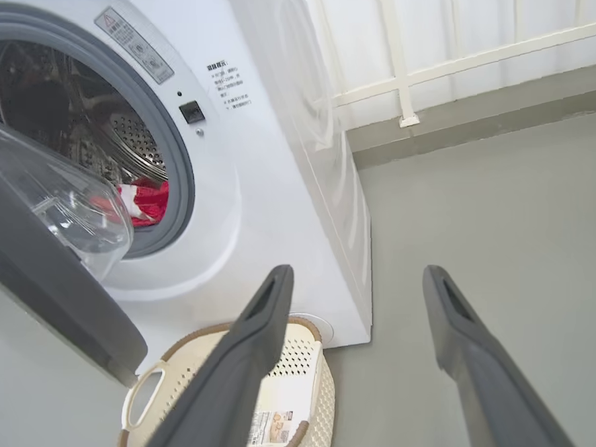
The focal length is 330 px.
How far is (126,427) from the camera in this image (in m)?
0.492

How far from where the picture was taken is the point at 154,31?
37.4 cm

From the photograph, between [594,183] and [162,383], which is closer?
[162,383]

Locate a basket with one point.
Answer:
[309,364]

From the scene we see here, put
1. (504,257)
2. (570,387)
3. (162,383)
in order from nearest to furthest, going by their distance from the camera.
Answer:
1. (570,387)
2. (162,383)
3. (504,257)

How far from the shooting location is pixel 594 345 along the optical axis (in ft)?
1.446

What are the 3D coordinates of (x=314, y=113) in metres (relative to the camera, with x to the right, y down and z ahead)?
(0.027, -0.179, 0.556)

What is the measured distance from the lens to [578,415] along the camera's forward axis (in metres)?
0.380

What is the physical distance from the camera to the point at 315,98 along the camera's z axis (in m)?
0.592

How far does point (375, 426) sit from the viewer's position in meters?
0.488

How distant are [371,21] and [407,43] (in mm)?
155

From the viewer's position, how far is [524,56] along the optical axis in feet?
4.034

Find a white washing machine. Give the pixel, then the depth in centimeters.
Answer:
[254,201], 44.9 centimeters

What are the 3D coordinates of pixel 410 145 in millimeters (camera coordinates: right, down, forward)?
(418, -291, 1205)

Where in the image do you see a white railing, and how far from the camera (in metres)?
(523, 46), 1.106 metres

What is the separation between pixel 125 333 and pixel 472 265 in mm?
654

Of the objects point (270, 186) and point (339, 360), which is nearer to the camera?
point (270, 186)

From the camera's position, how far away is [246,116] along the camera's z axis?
388 mm

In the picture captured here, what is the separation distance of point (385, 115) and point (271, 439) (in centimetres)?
126.3

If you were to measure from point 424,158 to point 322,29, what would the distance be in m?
0.593

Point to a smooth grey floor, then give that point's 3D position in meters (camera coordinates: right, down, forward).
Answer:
(590,249), at (0.595, 0.049, 0.586)
